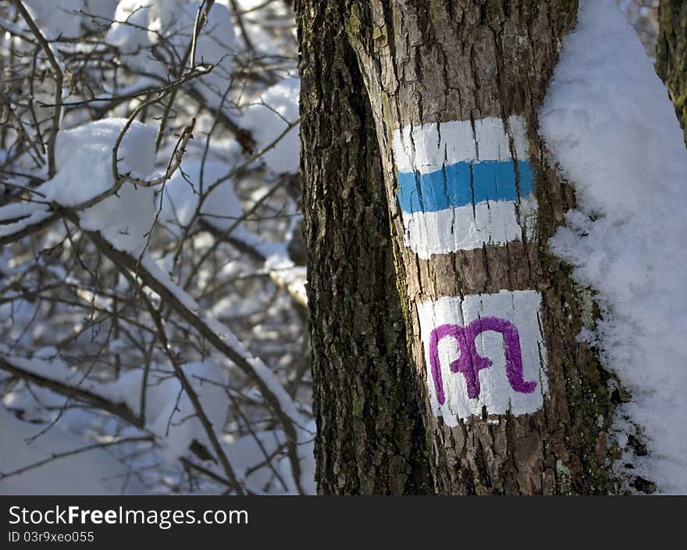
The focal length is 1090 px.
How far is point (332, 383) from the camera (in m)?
1.009
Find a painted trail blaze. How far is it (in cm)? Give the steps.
Position in the image: (463, 183)
Opposite edges: (402, 212), (527, 154)
Span in pixels = √((527 − 402)² + (212 − 154)²) = 138 px
Actual span ≈ 10.4 cm
Distance = focal length × actual span / span in pixels = 1090 × 10.4 / 138 = 82.1 cm
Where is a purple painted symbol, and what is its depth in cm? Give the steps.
Position in the image: (475, 358)
Opposite edges: (429, 351), (521, 358)
Span in pixels = √((521 − 429)² + (358 − 351)²) = 92 px
Actual span ≈ 6.9 cm
Distance = focal length × actual span / span in pixels = 1090 × 6.9 / 92 = 81.8 cm
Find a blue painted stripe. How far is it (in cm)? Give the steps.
Position in the image: (464, 185)
Opposite edges: (397, 194), (532, 176)
Span in pixels = √((532 − 397)² + (194 − 176)²) = 136 px
Actual span ≈ 10.2 cm
Distance = focal length × actual span / span in pixels = 1090 × 10.2 / 136 = 81.8 cm
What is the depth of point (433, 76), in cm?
83.1
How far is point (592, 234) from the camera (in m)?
0.831
